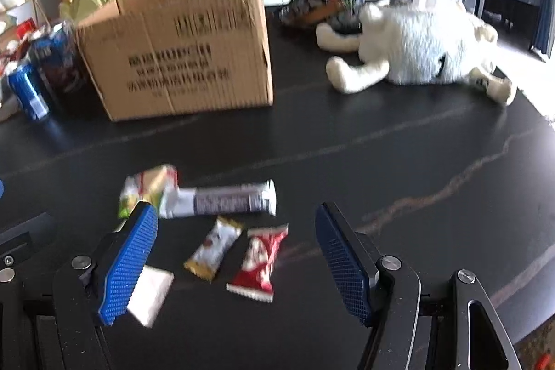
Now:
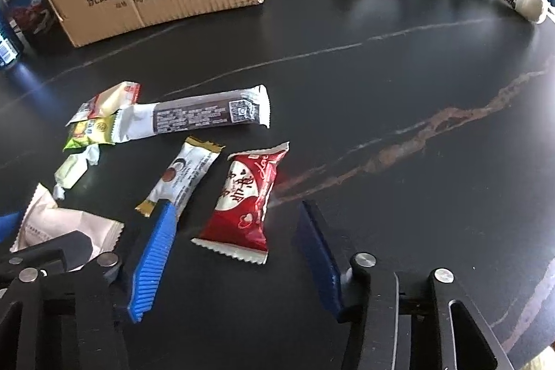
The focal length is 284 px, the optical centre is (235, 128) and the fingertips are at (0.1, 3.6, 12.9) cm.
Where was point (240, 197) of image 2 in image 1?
[257, 261]
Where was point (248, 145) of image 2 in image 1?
[261, 224]
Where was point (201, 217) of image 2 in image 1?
[230, 272]
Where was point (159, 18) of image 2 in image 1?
[188, 109]
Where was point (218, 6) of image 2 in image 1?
[236, 105]
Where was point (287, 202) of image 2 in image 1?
[285, 263]
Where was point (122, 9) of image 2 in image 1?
[158, 98]
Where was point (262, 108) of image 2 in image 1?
[271, 202]
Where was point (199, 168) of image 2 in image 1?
[228, 241]
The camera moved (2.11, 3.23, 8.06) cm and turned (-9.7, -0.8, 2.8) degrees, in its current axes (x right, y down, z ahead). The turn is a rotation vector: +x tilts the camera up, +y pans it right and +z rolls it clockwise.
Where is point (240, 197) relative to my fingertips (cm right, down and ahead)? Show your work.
In image 1: (257, 261)
Lens distortion: too large to triangulate
Estimated depth: about 12.8 cm
Right of the camera = (x - centre x) * depth / focal length = (240 - 235) * 12.8 / 284 = 0.2 cm
Down from the camera = (y - centre y) * depth / focal length = (197 - 128) * 12.8 / 284 = 3.1 cm
Offset = (right, down, depth) - fingertips = (0.2, 3.1, 12.8) - (0.1, 3.6, 12.9) = (0.1, -0.5, -0.1) cm
Would closing now pinch that exact spot? yes
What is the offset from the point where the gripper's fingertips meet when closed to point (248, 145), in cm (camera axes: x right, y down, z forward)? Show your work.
In image 1: (261, 224)
Lens distortion: too large to triangulate
Estimated depth: about 16.8 cm
Right of the camera = (x - centre x) * depth / focal length = (248 - 235) * 16.8 / 284 = 0.8 cm
Down from the camera = (y - centre y) * depth / focal length = (145 - 128) * 16.8 / 284 = 1.0 cm
Offset = (right, down, depth) - fingertips = (0.8, 1.0, 16.8) - (0.1, 3.6, 12.9) = (0.7, -2.6, 3.9) cm
Would closing now pinch that exact spot? no
